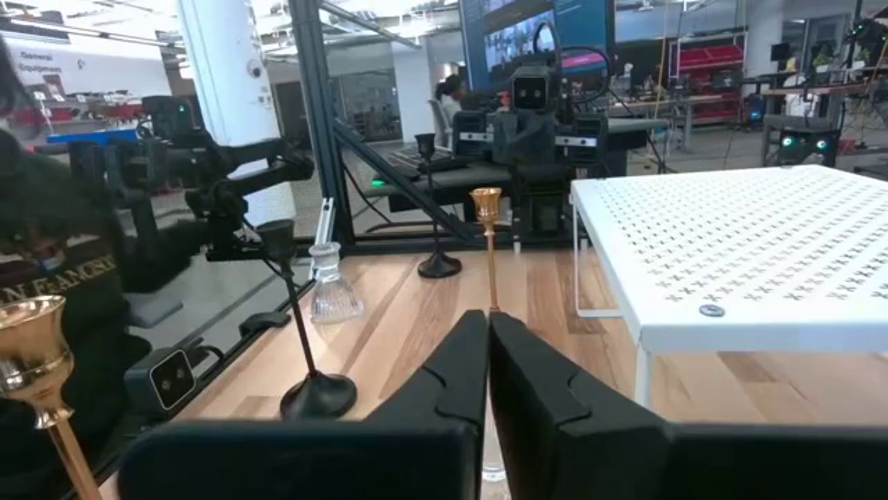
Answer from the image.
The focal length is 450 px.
- Looking at the image, is the white perforated platform at (756,242) situated on the gripper's left or right? Reply in plain English.
- Right, that's it.
- Check whether the gold candle stick holder at (35,353) sits less than 30 cm away from the jaw tips.
- yes
- fingertips to the white perforated platform at (756,242), forward component along the tool axis only? Reply in plain English.
- About 15 cm along the axis.
